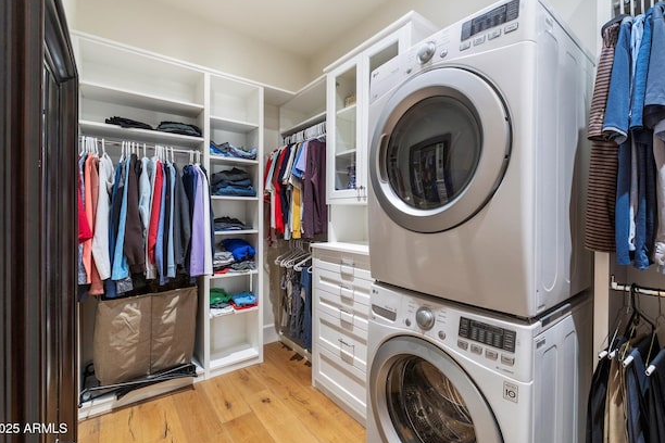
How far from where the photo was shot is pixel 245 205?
256 centimetres

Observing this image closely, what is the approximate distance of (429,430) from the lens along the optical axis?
42.3 inches

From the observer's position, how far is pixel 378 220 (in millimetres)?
1105

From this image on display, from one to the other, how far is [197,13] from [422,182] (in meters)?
2.42

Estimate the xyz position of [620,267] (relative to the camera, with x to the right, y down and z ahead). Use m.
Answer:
(1.01, 0.16, 1.02)

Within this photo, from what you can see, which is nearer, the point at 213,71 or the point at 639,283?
the point at 639,283

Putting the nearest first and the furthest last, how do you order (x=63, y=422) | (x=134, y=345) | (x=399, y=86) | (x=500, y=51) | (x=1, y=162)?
1. (x=1, y=162)
2. (x=500, y=51)
3. (x=399, y=86)
4. (x=63, y=422)
5. (x=134, y=345)

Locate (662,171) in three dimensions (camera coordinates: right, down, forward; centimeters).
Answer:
(85, -13, 74)

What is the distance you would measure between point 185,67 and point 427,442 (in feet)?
8.28

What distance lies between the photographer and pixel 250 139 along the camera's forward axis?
8.20 ft

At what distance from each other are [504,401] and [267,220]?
220cm

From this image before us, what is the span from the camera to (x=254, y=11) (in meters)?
2.26

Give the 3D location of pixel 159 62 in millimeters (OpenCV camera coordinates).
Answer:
(-1171, -1078, 1990)

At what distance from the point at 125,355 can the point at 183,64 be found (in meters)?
1.94

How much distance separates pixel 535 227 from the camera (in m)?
0.75

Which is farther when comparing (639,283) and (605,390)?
(639,283)

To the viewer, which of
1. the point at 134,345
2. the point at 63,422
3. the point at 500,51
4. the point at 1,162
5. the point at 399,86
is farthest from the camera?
the point at 134,345

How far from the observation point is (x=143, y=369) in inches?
75.5

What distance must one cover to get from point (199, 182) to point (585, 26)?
7.25ft

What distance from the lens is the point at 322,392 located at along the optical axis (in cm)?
198

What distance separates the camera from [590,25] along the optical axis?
1.23 meters

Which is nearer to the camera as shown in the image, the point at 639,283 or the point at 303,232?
the point at 639,283

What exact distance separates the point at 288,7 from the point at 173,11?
0.90m
